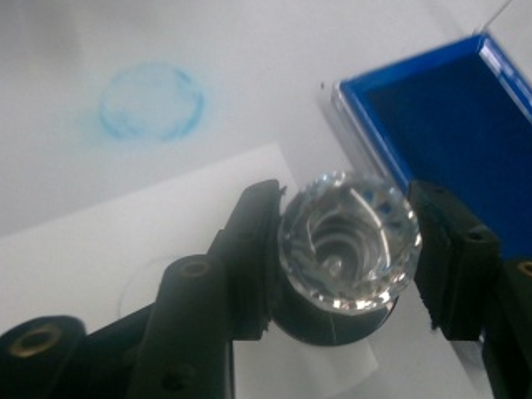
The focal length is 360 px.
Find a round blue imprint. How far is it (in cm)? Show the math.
Pixel: (152, 98)
Endpoints: (102, 101), (201, 101)
Size in pixels = 201 - 102 = 99 px
Real size ≈ 4.7 cm
Depth = focal length × real size / size in pixels = 360 × 4.7 / 99 = 17.1 cm
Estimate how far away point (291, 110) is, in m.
0.176
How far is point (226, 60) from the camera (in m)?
0.183
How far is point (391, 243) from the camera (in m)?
0.084
